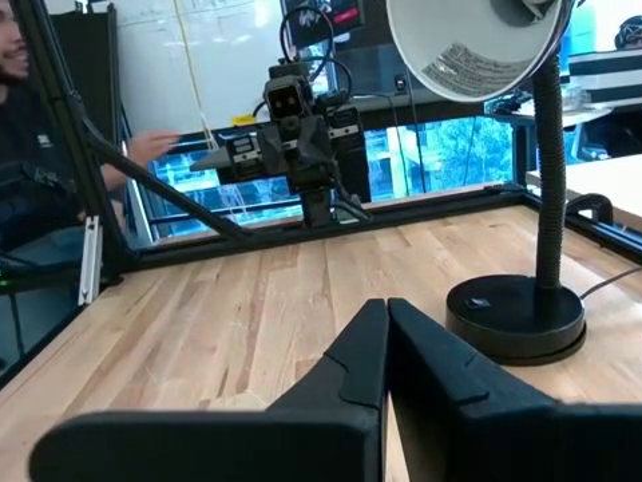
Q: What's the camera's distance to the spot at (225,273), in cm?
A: 69.5 cm
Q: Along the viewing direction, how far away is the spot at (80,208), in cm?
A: 80.7 cm
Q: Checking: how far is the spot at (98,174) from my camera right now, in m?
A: 0.740 m
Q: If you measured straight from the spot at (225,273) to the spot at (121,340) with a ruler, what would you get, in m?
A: 0.194 m
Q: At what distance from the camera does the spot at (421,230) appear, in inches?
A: 28.2 in
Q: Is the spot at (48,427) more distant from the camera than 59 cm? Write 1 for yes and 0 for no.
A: 0
